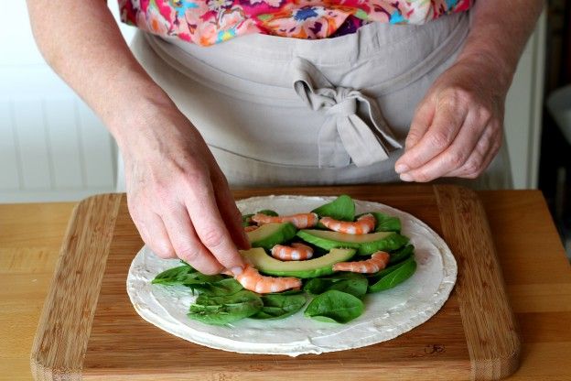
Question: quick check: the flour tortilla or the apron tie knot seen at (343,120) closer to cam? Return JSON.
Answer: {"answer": "flour tortilla"}

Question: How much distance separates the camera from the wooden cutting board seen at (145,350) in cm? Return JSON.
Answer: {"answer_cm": 117}

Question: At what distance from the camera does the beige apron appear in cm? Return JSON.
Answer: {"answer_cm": 137}

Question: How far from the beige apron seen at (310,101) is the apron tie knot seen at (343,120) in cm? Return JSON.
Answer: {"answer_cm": 4}

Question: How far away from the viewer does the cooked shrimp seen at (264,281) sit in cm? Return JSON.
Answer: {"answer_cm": 122}

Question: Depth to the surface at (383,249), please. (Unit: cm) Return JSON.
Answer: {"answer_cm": 128}

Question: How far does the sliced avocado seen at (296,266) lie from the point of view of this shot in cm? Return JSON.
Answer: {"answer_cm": 124}

